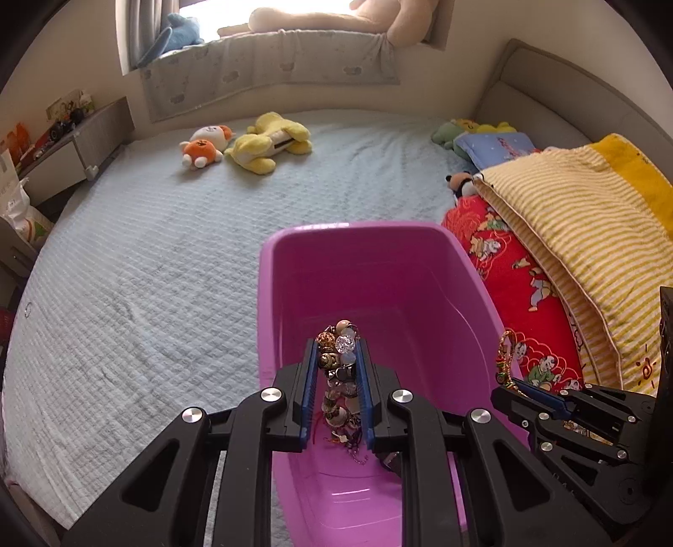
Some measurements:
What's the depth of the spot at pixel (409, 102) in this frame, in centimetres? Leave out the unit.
97.5
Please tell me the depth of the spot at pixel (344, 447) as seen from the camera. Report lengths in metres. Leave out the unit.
0.319
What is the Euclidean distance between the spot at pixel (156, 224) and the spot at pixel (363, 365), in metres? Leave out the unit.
0.661
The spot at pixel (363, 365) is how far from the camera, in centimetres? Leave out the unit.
9.8
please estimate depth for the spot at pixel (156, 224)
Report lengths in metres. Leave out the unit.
0.529
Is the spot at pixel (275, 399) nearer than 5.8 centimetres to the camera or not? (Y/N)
N
